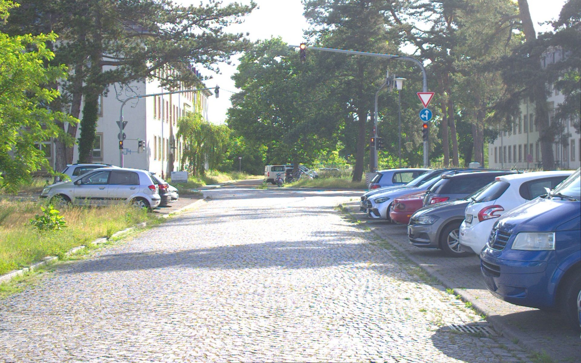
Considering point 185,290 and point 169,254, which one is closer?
point 185,290

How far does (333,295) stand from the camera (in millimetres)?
12246

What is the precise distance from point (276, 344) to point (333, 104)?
66.0 m

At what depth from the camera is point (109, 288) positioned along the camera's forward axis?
1323 cm

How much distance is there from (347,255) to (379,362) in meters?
9.80

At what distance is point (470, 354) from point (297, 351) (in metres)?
1.51

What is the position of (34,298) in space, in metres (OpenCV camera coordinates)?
(-3.06, 1.44, 12.51)

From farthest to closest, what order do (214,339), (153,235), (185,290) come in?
(153,235), (185,290), (214,339)

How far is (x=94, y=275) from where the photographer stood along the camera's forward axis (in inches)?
590

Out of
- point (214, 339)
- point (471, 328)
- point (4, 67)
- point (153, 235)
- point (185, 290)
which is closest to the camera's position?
point (214, 339)

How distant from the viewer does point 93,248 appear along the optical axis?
65.1ft

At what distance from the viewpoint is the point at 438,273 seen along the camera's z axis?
15593 mm

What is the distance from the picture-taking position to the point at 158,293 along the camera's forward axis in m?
12.4

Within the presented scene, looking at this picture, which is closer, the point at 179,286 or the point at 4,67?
the point at 179,286

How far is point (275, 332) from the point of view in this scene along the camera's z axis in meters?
9.69

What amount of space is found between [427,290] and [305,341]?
4656mm

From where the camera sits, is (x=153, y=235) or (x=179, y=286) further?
(x=153, y=235)

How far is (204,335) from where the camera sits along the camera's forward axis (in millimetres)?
9466

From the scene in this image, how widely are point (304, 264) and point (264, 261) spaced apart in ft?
2.77

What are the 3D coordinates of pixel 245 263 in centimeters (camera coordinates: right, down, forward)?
(-67, 133, 1625)

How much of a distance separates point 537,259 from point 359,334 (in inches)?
71.5

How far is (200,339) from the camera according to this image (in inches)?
366

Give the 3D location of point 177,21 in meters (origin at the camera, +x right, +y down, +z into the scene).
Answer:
(-5.81, -8.15, 54.30)
